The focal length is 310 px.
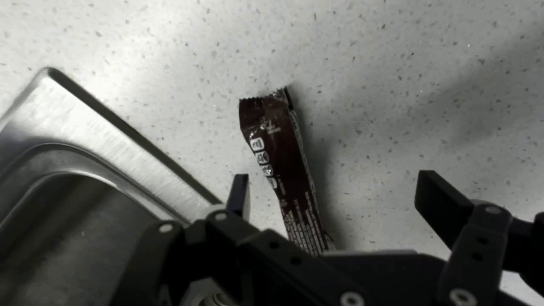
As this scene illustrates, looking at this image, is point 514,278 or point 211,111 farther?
point 514,278

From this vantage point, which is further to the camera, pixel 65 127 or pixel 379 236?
pixel 379 236

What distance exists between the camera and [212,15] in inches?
7.00

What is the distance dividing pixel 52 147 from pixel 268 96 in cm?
15.6

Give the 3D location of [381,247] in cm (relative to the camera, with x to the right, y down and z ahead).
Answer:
(8.2, 7.5, 23.9)

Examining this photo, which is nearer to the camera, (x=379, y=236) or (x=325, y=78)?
(x=325, y=78)

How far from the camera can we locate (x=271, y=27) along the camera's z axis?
179 mm

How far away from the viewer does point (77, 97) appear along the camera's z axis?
199mm

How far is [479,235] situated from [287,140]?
108mm

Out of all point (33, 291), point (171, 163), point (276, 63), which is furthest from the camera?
point (33, 291)

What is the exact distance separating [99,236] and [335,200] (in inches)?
13.20

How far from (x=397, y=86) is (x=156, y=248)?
0.162 meters

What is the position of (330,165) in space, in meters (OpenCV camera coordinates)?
(0.038, 0.011, 0.213)

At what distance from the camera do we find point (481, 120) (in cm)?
19.7

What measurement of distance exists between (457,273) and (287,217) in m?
0.125

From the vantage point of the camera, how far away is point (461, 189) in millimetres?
217

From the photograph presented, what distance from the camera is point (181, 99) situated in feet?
0.651

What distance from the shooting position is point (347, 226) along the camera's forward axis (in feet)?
0.761

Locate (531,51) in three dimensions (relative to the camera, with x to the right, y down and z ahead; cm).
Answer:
(14.8, -5.7, 17.9)

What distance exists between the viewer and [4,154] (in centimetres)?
21.5

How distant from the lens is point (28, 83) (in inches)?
7.78

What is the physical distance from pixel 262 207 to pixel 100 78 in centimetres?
13.7

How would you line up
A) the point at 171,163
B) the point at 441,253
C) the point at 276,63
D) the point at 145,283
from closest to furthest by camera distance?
the point at 145,283 → the point at 276,63 → the point at 171,163 → the point at 441,253
